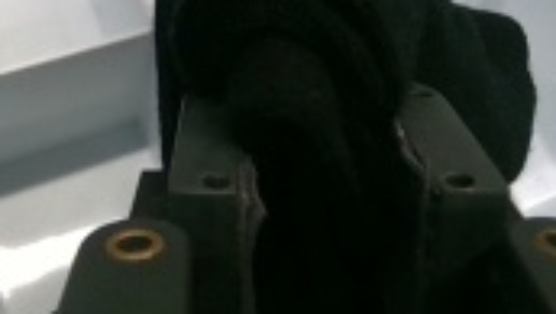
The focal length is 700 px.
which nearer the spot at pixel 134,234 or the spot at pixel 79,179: the spot at pixel 134,234
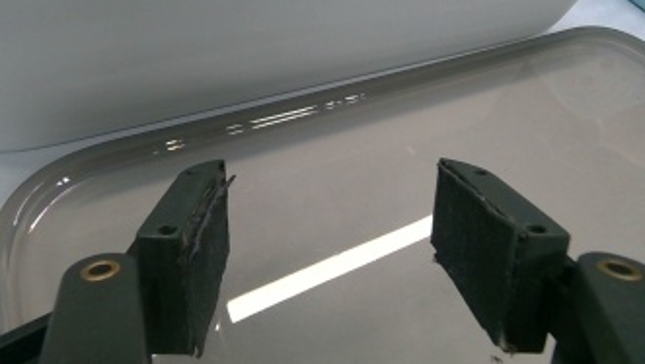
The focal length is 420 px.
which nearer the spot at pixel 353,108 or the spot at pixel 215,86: the spot at pixel 215,86
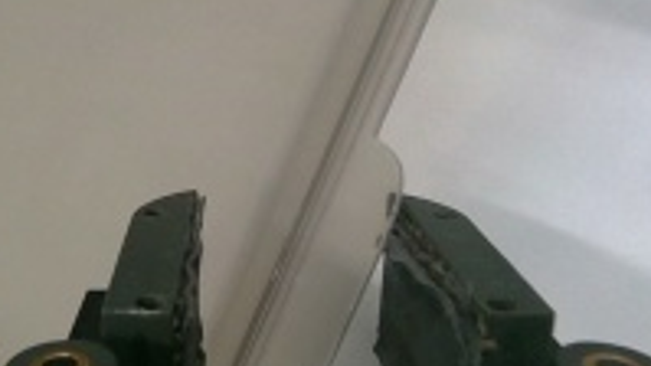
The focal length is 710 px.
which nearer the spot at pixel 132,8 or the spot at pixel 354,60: the spot at pixel 354,60
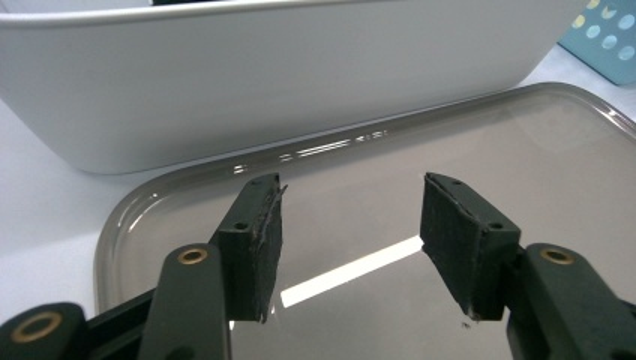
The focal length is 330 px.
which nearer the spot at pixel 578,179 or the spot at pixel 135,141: the spot at pixel 135,141
